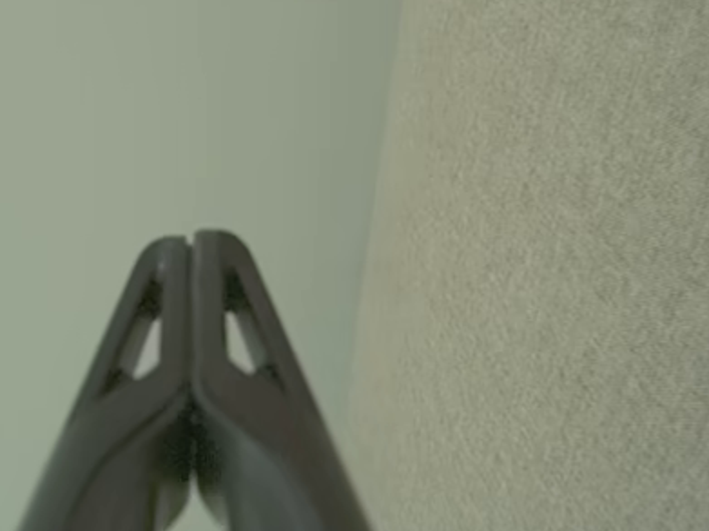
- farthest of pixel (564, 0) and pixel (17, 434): Pixel (17, 434)
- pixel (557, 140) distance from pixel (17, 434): 820 mm
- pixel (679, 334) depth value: 223 mm
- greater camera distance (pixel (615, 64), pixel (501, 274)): Pixel (501, 274)
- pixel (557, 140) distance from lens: 267 mm
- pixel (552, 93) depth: 270 mm
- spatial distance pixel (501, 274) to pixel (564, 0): 91 mm
